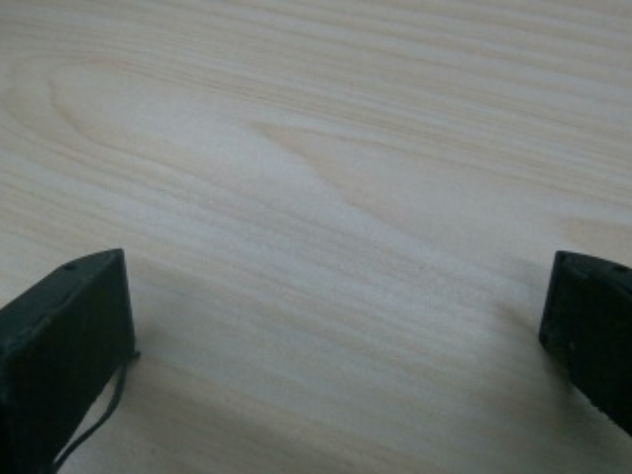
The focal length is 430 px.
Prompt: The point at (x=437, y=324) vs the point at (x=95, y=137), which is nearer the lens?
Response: The point at (x=437, y=324) is closest.

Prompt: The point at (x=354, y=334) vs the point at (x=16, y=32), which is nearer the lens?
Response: The point at (x=354, y=334) is closest.

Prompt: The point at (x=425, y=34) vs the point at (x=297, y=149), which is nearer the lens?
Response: The point at (x=297, y=149) is closest.

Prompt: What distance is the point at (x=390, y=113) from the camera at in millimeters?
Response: Looks like 129 millimeters.

